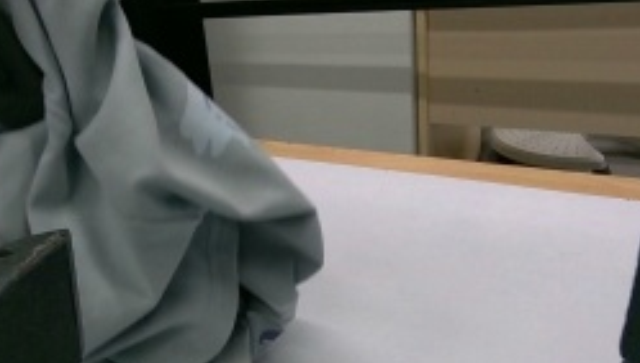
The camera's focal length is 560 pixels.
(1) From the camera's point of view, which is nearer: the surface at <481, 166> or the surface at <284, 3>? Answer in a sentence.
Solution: The closer one is the surface at <481, 166>.
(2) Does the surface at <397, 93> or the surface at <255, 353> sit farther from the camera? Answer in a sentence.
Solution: The surface at <397, 93>, it's more distant.
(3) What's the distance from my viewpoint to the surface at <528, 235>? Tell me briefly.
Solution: Estimated at 0.392 meters.
